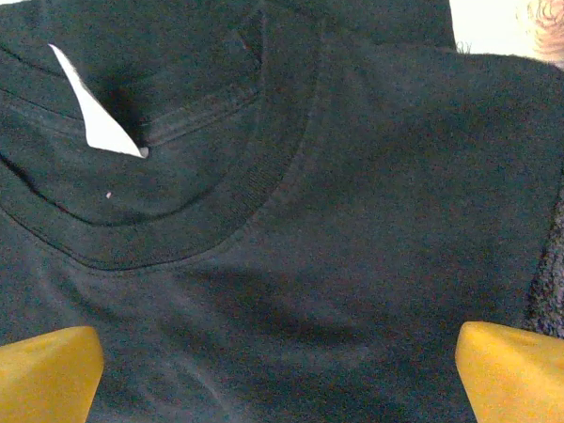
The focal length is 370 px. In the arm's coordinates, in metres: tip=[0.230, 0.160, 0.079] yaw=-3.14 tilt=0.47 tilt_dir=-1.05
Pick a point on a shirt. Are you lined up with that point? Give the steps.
Shirt: pixel (301, 260)
Spot straight below the gripper: (315, 282)
Gap right in the image ~ -0.006 m
Gap up in the image ~ 0.009 m
Image right, in the arm's axes = (cos(yaw), sin(yaw)) = (cos(-3.14), sin(-3.14)) = (-1.000, -0.002)
Image up, in the arm's axes = (-sin(yaw), cos(yaw)) = (0.002, -1.000)
Move = gap right * image right + gap up * image up = -0.006 * (-1.000, -0.002) + 0.009 * (0.002, -1.000) = (0.006, -0.009) m
Goal = tip + move = (0.230, 0.160) + (0.006, -0.009) = (0.236, 0.151) m
Length of the move = sqrt(0.006**2 + (-0.009)**2) = 0.011 m
Lined up (within 0.02 m)? 0.011 < 0.02, so yes
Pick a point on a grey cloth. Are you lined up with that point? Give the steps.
Grey cloth: pixel (555, 260)
Spot straight below the gripper: (315, 282)
Gap right in the image ~ 0.090 m
Gap up in the image ~ 0.012 m
Image right, in the arm's axes = (cos(yaw), sin(yaw)) = (cos(-3.14), sin(-3.14)) = (-1.000, -0.002)
Image up, in the arm's axes = (-sin(yaw), cos(yaw)) = (0.002, -1.000)
Move = gap right * image right + gap up * image up = 0.090 * (-1.000, -0.002) + 0.012 * (0.002, -1.000) = (-0.090, -0.012) m
Goal = tip + move = (0.230, 0.160) + (-0.090, -0.012) = (0.140, 0.148) m
Length of the move = sqrt((-0.090)**2 + (-0.012)**2) = 0.091 m
Lined up (within 0.02 m)? 0.091 >= 0.02, so no
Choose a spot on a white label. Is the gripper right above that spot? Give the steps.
White label: pixel (94, 110)
Spot straight below the gripper: (315, 282)
Gap right in the image ~ -0.095 m
Gap up in the image ~ 0.076 m
Image right, in the arm's axes = (cos(yaw), sin(yaw)) = (cos(-3.14), sin(-3.14)) = (-1.000, -0.002)
Image up, in the arm's axes = (-sin(yaw), cos(yaw)) = (0.002, -1.000)
Move = gap right * image right + gap up * image up = -0.095 * (-1.000, -0.002) + 0.076 * (0.002, -1.000) = (0.095, -0.076) m
Goal = tip + move = (0.230, 0.160) + (0.095, -0.076) = (0.325, 0.084) m
Length of the move = sqrt(0.095**2 + (-0.076)**2) = 0.122 m
Lined up (within 0.02 m)? 0.122 >= 0.02, so no
